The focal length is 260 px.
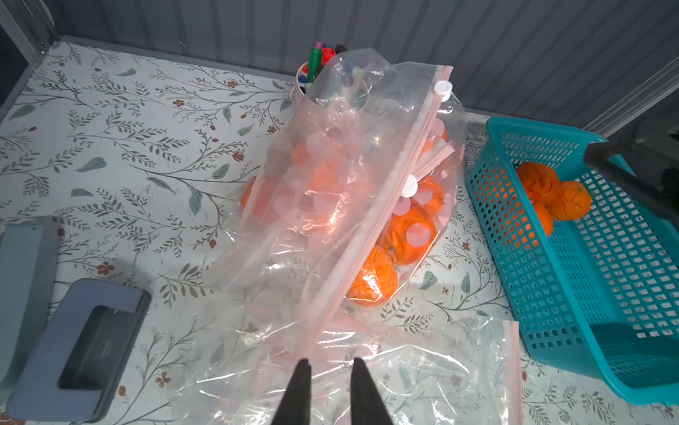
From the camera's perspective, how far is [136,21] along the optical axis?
417 millimetres

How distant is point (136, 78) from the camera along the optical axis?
0.40 meters

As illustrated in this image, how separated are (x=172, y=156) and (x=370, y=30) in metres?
0.38

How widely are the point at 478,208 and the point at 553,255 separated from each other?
148mm

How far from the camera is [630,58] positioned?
0.58m

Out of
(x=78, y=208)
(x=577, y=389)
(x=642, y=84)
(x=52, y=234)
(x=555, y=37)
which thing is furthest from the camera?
(x=642, y=84)

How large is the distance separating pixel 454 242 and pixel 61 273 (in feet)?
1.61

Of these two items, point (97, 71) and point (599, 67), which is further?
point (599, 67)

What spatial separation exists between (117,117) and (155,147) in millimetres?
70

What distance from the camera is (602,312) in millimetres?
427

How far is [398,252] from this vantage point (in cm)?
28.0

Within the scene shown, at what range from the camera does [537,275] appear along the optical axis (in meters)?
0.33

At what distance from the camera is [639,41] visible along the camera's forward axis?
55.4 cm

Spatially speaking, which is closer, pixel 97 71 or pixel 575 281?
pixel 97 71

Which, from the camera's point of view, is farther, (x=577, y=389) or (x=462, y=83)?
(x=462, y=83)

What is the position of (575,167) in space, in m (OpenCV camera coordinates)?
(0.427, -0.076, 0.500)

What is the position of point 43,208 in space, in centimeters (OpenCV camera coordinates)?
(-32.8, -0.4, 28.0)

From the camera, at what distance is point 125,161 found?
331 mm

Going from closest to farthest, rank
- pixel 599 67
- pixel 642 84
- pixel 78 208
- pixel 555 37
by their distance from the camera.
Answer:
1. pixel 78 208
2. pixel 555 37
3. pixel 599 67
4. pixel 642 84

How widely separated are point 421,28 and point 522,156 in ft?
0.90

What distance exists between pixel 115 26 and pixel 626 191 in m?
0.68

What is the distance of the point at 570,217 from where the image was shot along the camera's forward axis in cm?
46.4

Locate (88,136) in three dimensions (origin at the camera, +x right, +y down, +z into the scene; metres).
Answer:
(-0.326, -0.092, 0.333)
